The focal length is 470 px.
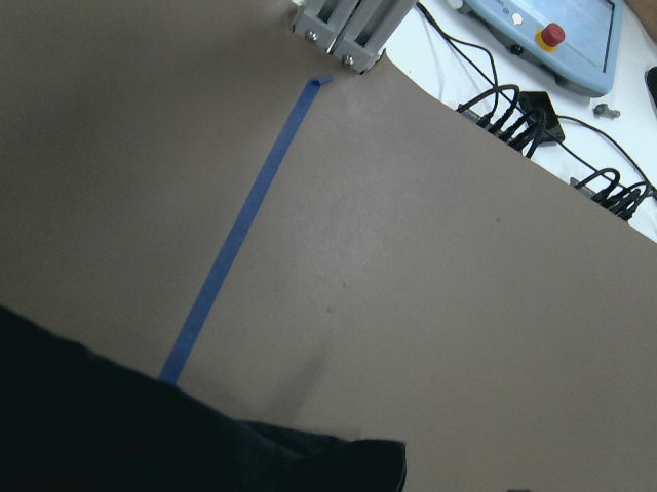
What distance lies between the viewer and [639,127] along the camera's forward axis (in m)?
0.716

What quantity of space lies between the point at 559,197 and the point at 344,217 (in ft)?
0.739

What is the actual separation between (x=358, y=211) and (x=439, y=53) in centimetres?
34.3

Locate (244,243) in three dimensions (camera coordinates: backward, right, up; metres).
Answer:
(-0.296, -0.053, 0.001)

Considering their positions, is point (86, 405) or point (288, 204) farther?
point (288, 204)

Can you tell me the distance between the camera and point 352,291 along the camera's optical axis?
317mm

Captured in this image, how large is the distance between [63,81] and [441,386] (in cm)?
30.7

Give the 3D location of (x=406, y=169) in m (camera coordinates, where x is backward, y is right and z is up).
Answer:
(-0.367, 0.059, 0.058)

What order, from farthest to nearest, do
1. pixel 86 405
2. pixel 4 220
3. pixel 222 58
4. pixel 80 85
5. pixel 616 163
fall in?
1. pixel 616 163
2. pixel 222 58
3. pixel 80 85
4. pixel 4 220
5. pixel 86 405

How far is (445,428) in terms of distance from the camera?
31.5 cm

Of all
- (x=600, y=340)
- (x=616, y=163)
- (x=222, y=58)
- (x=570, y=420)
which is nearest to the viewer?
(x=222, y=58)

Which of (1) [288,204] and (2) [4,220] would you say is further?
(1) [288,204]

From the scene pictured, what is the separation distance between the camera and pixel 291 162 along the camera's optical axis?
1.072 ft

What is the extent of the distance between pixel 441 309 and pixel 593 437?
0.530 ft

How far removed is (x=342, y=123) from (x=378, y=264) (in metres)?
0.110

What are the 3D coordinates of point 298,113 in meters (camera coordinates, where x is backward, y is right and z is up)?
(-0.341, -0.023, 0.094)

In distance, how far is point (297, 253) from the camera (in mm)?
309

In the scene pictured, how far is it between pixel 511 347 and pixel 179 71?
1.013ft

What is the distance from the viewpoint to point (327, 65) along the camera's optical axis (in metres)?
0.363

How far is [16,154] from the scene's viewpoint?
25.7 centimetres

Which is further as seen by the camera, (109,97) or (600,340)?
(600,340)

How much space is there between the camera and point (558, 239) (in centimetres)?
41.6

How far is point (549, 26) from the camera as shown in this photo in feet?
2.009
